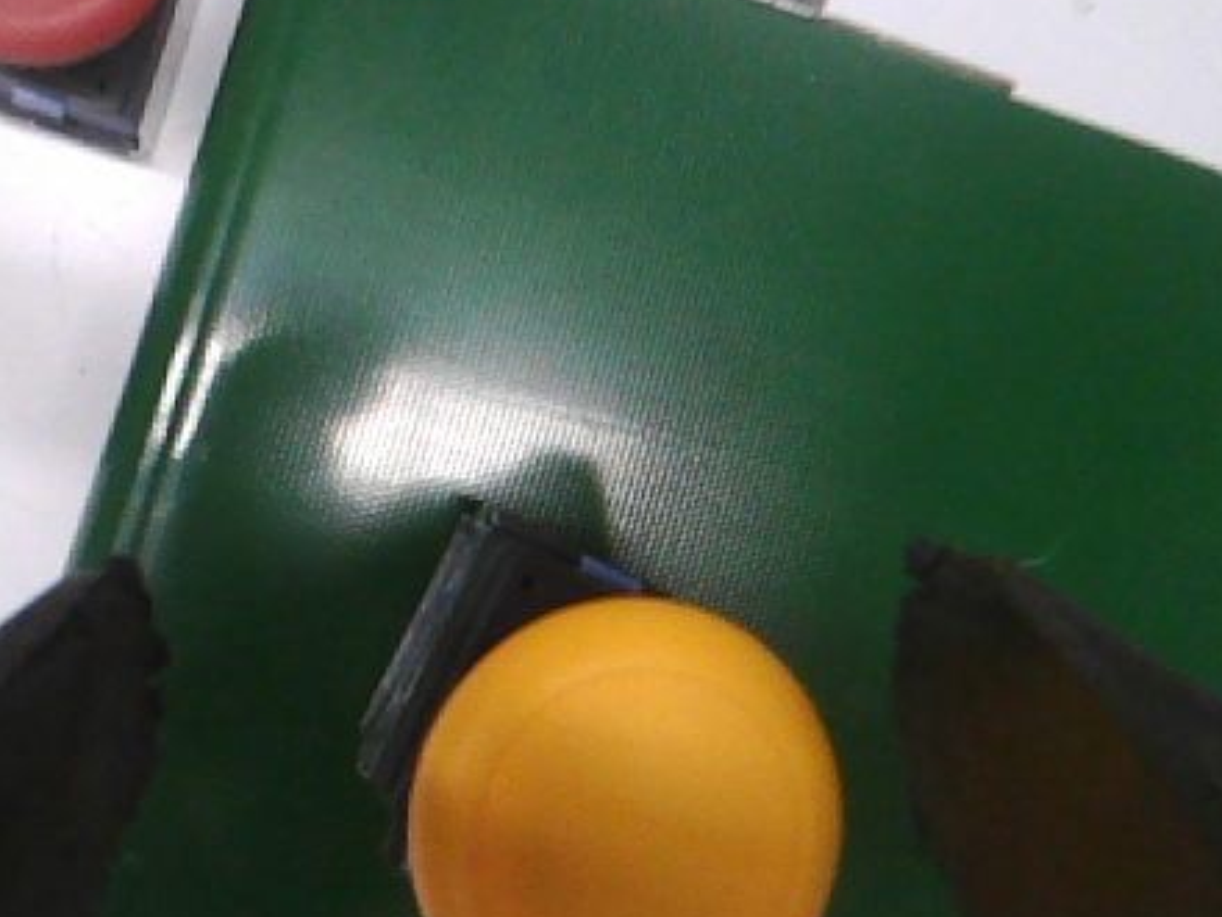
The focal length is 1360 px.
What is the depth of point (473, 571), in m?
0.164
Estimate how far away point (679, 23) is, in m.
0.195
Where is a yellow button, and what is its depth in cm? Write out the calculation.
Position in the image: (629, 790)
Edge pixels: (409, 823), (840, 823)
Span in pixels = 840 - 409 = 431 px
Real span ≈ 4.1 cm
Distance = focal length * real span / span in pixels = 1360 * 4.1 / 431 = 12.9 cm
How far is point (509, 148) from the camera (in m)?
0.192
